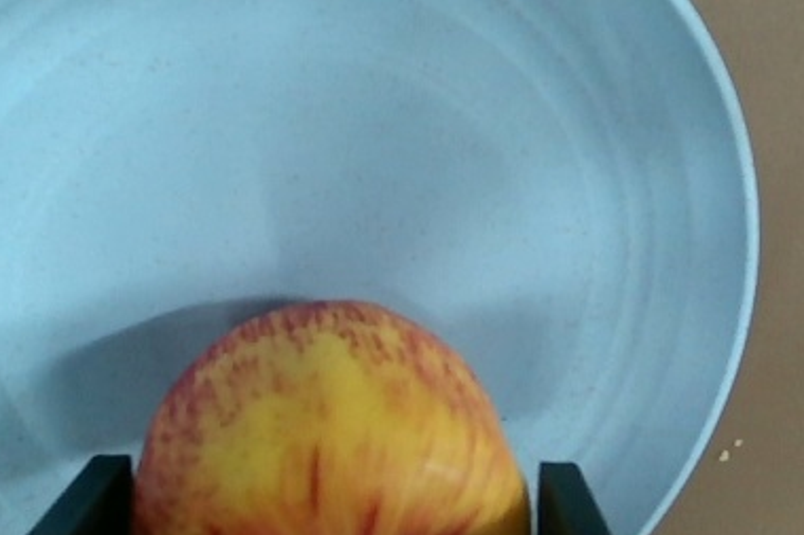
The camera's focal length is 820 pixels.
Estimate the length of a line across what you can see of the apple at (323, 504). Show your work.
Physical size ≈ 6.5 cm
Endpoints: (134, 504), (527, 504)
Size in pixels = 527 − 134 = 393 px
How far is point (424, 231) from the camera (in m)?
0.183
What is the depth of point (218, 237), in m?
0.170
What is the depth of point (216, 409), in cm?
13.2
